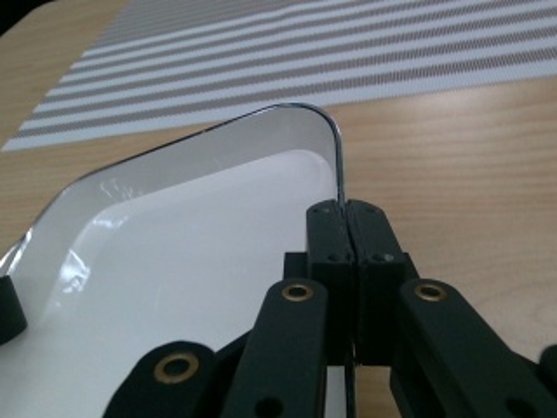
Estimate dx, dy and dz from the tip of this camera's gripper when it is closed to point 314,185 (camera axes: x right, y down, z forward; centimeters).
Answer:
(-0.2, -1.7, 5.6)

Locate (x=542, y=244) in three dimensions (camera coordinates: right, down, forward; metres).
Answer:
(0.103, 0.014, 0.139)

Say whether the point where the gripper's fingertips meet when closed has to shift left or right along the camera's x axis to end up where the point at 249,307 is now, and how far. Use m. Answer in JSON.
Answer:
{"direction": "left", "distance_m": 0.029}

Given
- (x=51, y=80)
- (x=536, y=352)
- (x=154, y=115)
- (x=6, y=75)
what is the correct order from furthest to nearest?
(x=6, y=75) → (x=51, y=80) → (x=154, y=115) → (x=536, y=352)

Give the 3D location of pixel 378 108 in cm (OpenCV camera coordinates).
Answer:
(5.9, -5.9, 21.7)

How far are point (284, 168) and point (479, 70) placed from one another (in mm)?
134

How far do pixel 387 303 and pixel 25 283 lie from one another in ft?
0.571

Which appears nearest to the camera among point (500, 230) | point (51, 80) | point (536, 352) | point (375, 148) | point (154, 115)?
point (536, 352)

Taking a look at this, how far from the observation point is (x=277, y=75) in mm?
272

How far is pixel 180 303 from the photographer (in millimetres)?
160

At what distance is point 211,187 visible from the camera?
193mm

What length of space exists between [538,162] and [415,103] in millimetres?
74

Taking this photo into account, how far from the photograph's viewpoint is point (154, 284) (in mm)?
173

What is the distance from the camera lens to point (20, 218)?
25.5 cm

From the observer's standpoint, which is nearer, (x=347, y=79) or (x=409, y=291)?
(x=409, y=291)

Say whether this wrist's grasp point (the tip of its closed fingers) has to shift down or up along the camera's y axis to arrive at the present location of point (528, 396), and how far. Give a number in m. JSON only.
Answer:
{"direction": "down", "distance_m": 0.017}

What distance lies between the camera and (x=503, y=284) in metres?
0.135

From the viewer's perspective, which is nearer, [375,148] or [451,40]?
[375,148]

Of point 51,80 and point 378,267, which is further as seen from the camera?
point 51,80

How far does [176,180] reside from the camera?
0.663ft

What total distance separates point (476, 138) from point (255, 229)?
118 mm

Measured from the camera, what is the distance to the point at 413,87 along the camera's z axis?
219 millimetres

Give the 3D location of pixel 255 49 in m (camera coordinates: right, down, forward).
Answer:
(-0.018, -0.129, 0.307)

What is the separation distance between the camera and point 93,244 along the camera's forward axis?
19.9 centimetres

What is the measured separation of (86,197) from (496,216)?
0.197 metres

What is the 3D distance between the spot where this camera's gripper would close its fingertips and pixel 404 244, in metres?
0.060

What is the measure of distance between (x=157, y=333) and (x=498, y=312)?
12.9 centimetres
